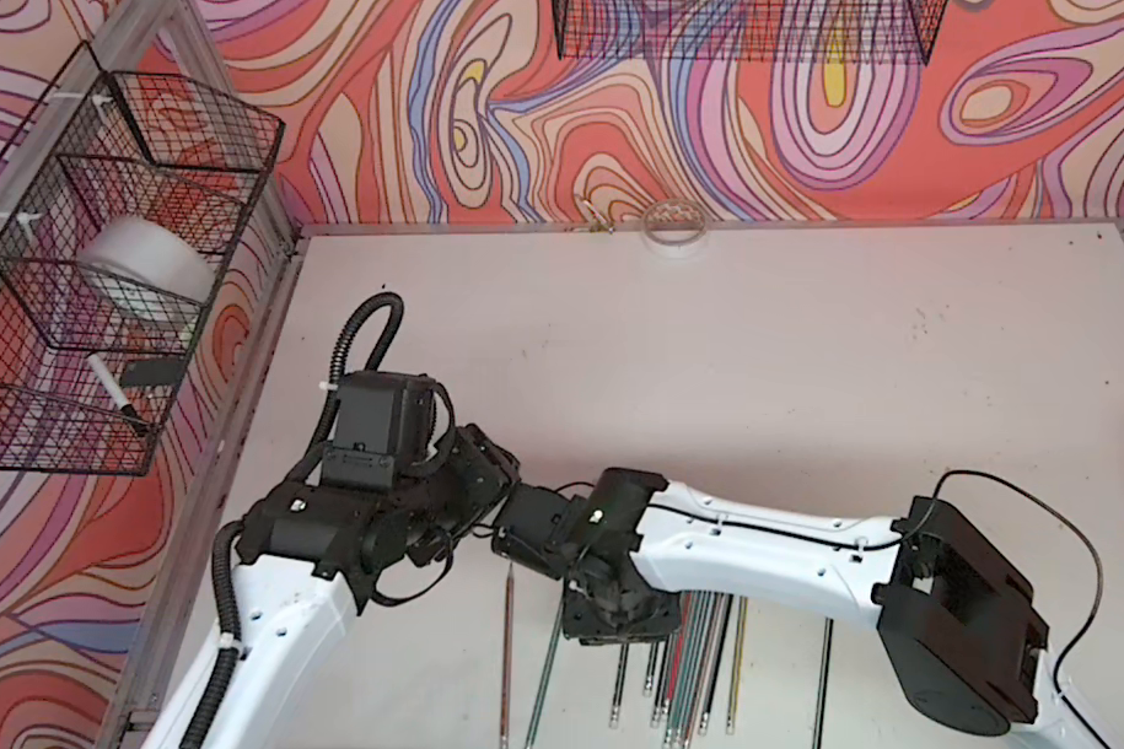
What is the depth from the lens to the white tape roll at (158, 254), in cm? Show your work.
True span ≈ 10.6 cm
Opposite edges: (99, 229), (216, 280)
Span in pixels = √((216 - 99)² + (280 - 229)²) = 128 px
Focal length ≈ 900 px
Distance = focal length × true span / span in pixels = 900 × 10.6 / 128 = 74.5 cm
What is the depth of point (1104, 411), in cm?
106.8
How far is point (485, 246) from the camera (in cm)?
123.3
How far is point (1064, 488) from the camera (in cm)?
97.6
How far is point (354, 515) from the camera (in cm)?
54.1
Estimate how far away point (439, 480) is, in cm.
67.7
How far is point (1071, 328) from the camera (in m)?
1.130
